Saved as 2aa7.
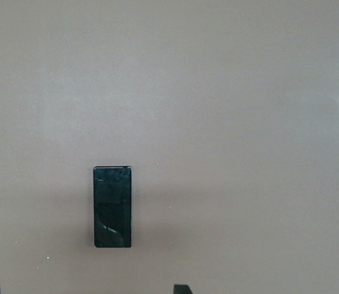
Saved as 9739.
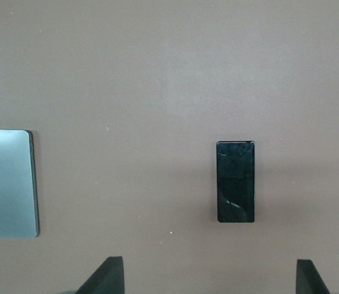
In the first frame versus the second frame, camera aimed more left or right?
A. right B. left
A
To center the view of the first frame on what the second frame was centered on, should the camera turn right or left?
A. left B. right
A
